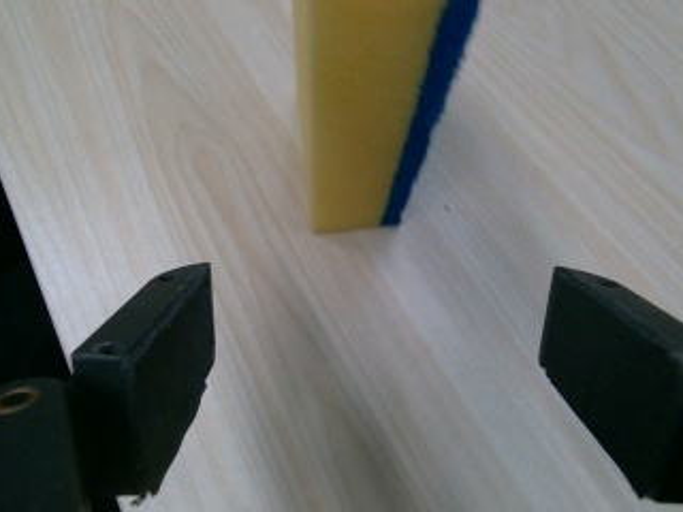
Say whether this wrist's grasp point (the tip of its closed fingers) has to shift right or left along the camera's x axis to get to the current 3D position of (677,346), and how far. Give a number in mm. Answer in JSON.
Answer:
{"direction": "right", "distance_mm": 42}

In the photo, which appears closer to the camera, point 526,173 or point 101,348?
point 101,348

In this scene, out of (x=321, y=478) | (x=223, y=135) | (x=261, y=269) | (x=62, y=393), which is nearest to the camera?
(x=62, y=393)

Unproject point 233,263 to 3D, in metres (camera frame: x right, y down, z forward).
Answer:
(-0.039, 0.003, 0.166)

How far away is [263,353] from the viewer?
0.155 meters

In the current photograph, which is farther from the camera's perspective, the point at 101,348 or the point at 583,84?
the point at 583,84

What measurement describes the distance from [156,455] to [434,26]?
90 millimetres

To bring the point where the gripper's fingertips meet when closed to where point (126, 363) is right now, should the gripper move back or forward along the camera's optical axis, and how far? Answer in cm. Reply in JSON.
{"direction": "back", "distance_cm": 5.0}

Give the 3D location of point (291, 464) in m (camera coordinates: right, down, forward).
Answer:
(-0.016, 0.064, 0.142)

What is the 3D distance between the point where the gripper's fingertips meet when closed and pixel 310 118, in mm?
43

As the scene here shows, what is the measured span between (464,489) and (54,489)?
0.125 meters

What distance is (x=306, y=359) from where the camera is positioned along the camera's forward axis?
15.4cm

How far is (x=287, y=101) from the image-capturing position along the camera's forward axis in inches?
7.66

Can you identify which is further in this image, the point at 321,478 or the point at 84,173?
the point at 84,173

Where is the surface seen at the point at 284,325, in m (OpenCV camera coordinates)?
(-0.019, 0.024, 0.159)

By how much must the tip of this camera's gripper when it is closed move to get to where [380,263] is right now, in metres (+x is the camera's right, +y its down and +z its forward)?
(0.008, -0.004, 0.056)

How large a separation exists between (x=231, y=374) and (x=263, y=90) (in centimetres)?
11.8

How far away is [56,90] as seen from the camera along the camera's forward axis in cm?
19.1

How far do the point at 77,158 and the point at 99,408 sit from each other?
148 mm

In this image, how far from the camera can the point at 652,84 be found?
8.12 inches

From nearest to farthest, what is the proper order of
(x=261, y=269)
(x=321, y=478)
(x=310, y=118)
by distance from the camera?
(x=310, y=118)
(x=321, y=478)
(x=261, y=269)

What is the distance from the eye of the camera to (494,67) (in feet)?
0.676

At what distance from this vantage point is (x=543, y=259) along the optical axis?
0.172m

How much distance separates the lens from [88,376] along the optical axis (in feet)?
0.205

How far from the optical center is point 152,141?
0.184 m

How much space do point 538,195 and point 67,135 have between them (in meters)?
0.189

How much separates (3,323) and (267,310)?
18.9cm
